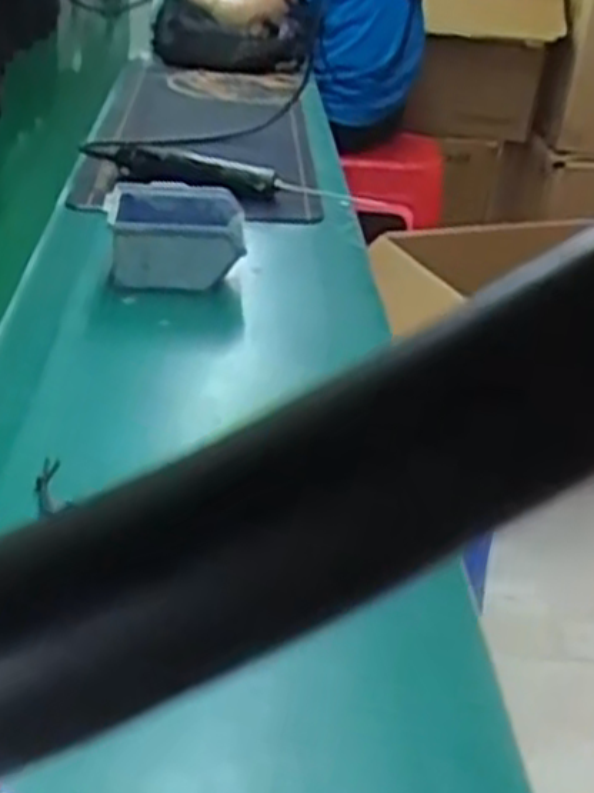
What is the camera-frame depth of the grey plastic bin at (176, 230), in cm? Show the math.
Edges: (111, 236), (245, 237)
Actual size across the line of sight ≈ 14.2 cm
Size in pixels = √((245 − 111)² + (237 − 236)²) = 134 px
Focal length ≈ 1000 px
Distance = focal length × actual size ÷ size in pixels = 1000 × 14.2 ÷ 134 = 106.0 cm
